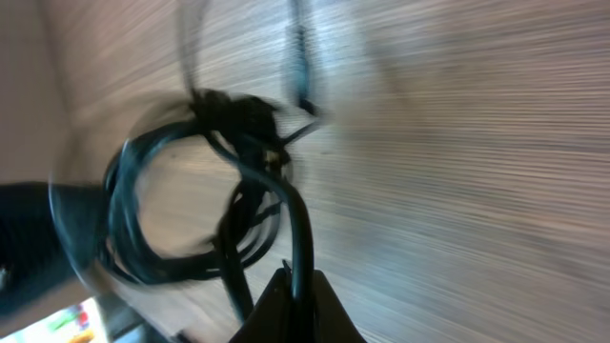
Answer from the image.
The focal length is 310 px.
Operator: pixel <446, 139> further than 30 centimetres from cam
Robot: no
Operator: I'd like to know the distance between pixel <446, 139> and pixel <421, 100>. Answer in cm. Digits only.
Robot: 3.0
Operator: Find the distance between pixel <262, 34> and the camera. Answer in cm. Digits only.
Robot: 28.1
Operator: In this picture, how far from the camera is pixel <419, 193> (cm)? Digits only.
Robot: 22.1
Operator: How far away does pixel <421, 100> sit from the point where this was shot (cm)? Digits only.
Robot: 20.4
